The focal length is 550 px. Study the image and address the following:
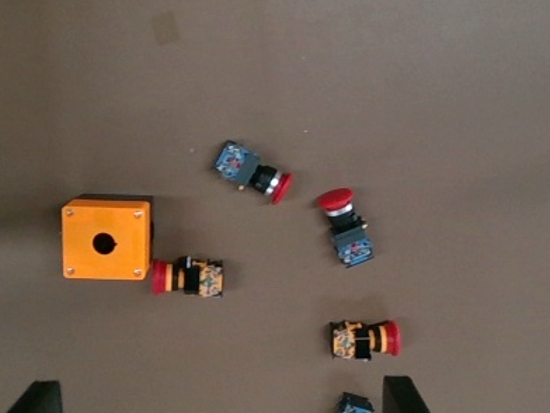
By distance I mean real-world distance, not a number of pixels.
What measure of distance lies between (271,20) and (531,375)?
0.51m

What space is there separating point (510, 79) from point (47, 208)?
50.8 cm

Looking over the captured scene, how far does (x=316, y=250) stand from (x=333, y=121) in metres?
0.14

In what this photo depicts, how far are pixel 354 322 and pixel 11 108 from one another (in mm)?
431

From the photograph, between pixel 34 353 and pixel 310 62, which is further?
pixel 34 353

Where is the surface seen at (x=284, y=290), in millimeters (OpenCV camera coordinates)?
(10, 92, 606)

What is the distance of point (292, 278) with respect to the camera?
0.60 m

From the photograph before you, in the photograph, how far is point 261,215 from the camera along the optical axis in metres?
0.59

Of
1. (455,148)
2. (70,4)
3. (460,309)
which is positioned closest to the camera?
(70,4)

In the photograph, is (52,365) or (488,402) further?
(488,402)

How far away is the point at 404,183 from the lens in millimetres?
591

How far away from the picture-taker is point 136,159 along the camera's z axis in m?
0.56

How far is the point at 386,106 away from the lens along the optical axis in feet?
1.87

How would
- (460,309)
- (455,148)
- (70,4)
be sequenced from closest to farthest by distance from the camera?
1. (70,4)
2. (455,148)
3. (460,309)

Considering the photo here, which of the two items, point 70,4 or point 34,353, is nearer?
point 70,4

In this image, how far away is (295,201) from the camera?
0.58 meters

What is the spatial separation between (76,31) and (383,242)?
389 mm

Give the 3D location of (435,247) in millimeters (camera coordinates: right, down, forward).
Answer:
(178, 46, 611)

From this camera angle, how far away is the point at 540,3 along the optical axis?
561 mm

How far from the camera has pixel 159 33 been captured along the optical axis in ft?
1.75

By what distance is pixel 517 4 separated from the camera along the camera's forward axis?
0.56 m

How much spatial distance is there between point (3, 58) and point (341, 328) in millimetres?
451

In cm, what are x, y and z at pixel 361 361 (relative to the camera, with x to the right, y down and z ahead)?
(9.8, 17.7, 63.2)
